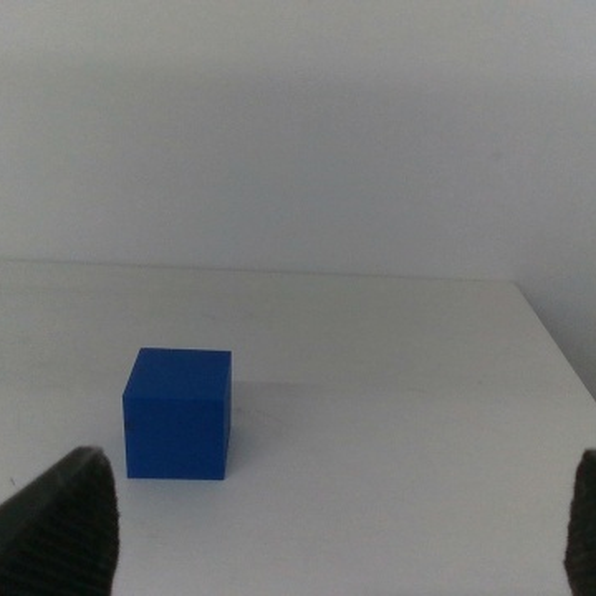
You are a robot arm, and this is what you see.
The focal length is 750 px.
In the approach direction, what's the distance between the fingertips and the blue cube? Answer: That'd be 9.1 inches.
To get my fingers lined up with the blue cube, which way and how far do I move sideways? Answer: 2.7 inches to the left to line up with the blue cube.
